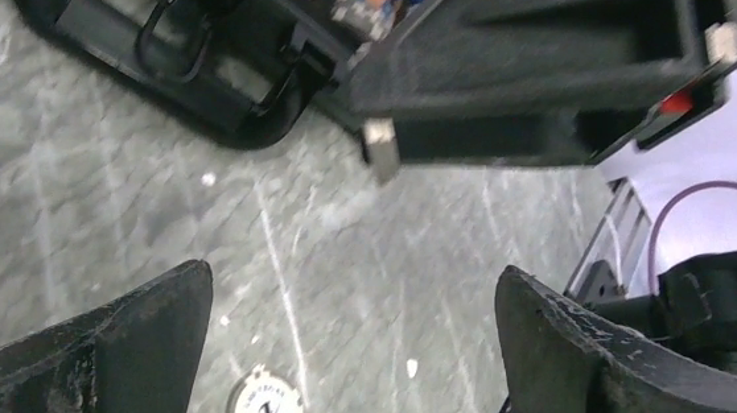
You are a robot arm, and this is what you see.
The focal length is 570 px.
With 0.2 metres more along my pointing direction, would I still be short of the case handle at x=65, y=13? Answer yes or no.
no
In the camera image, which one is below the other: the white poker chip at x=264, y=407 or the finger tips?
the white poker chip at x=264, y=407
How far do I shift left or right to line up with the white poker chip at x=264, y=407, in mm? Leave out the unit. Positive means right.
-43
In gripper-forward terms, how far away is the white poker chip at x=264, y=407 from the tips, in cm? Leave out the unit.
1.1
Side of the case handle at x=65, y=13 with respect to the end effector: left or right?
left
